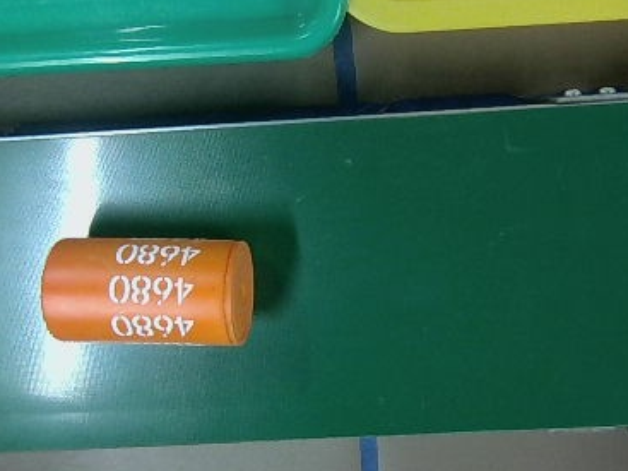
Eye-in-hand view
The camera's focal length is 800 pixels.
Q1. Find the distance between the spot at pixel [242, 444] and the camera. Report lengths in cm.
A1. 46 centimetres

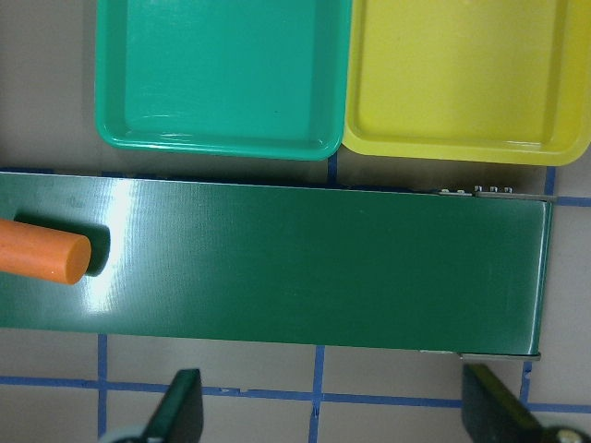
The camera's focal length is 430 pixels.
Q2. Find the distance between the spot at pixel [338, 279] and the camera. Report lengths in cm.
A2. 41 centimetres

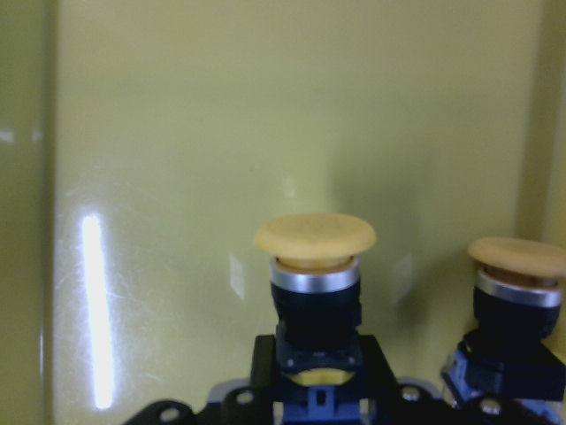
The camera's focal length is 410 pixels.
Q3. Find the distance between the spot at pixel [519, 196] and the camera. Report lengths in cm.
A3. 17 centimetres

